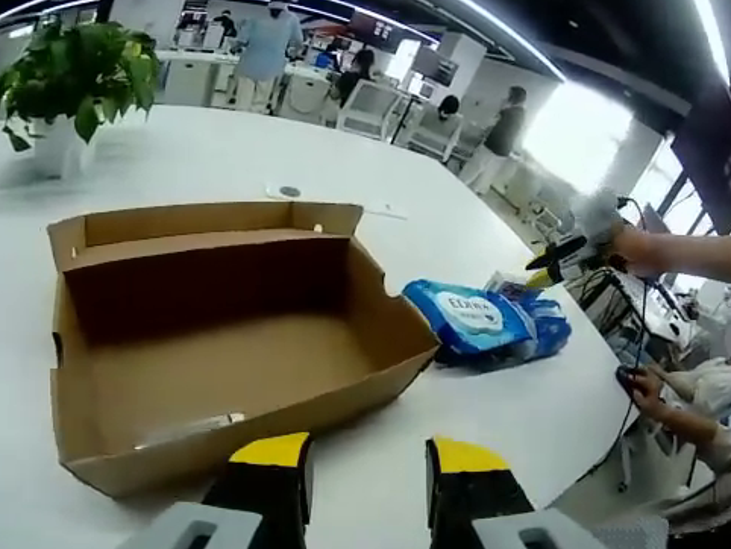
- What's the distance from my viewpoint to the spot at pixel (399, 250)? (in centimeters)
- 54.5 centimeters
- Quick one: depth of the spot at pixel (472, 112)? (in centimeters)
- 514.2 centimeters
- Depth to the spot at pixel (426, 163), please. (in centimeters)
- 115.4 centimeters
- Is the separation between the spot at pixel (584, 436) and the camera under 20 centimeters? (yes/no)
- no
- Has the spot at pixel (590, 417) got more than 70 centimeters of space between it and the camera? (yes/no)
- no
